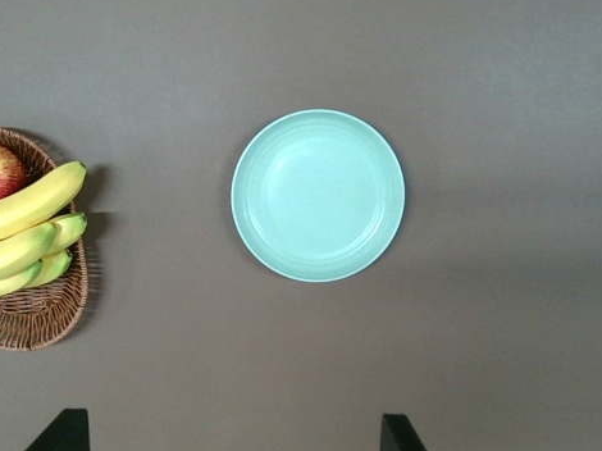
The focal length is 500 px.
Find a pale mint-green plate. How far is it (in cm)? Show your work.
Position in the image: (318, 185)
Edges: (257, 257), (379, 134)
Size in pixels = √((379 − 257)² + (257 − 134)²) = 173 px
Real size ≈ 19.8 cm
Distance = focal length × real size / size in pixels = 500 × 19.8 / 173 = 57.2 cm
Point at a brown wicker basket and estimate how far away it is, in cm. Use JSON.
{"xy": [27, 319], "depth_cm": 64.4}
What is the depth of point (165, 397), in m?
0.670
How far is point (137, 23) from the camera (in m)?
0.563
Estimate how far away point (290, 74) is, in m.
0.566
